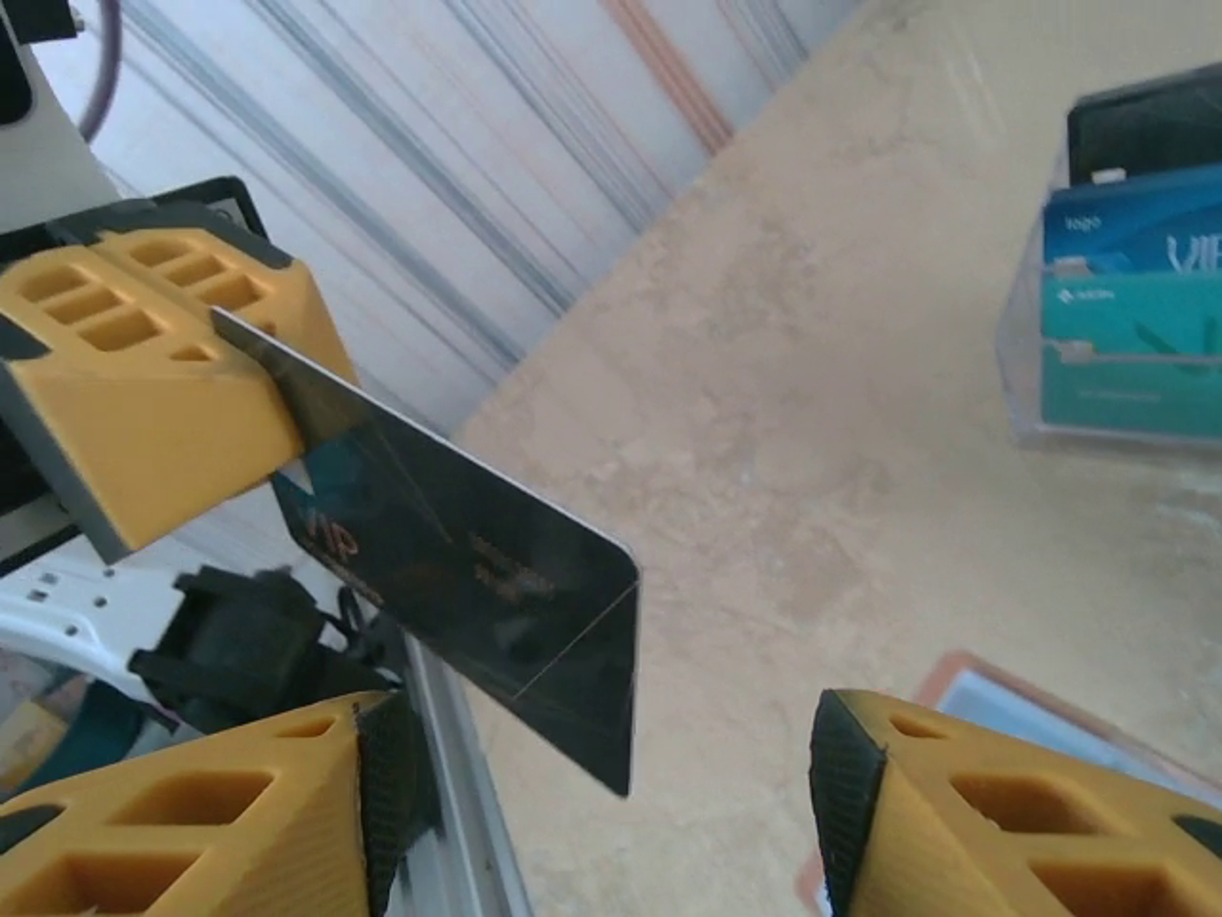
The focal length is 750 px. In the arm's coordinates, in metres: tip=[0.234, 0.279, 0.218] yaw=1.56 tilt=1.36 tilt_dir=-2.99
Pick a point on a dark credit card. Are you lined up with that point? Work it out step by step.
Dark credit card: at (478, 566)
Spot straight below the gripper: (614, 727)
Error right in the picture ≈ -0.009 m
Error up in the picture ≈ 0.019 m
Picture right, in the arm's axes = (cos(yaw), sin(yaw)) = (cos(1.56), sin(1.56)) = (0.011, 1.000)
Picture up, in the arm's axes = (-sin(yaw), cos(yaw)) = (-1.000, 0.011)
Move = error right × picture right + error up × picture up = -0.009 × (0.011, 1.000) + 0.019 × (-1.000, 0.011) = (-0.019, -0.009) m
New position = tip + move = (0.234, 0.279) + (-0.019, -0.009) = (0.215, 0.270) m
Length of the move = √((-0.019)² + (-0.009)²) = 0.021 m
Lined up (within 0.02 m)? 0.021 ≥ 0.02, so no
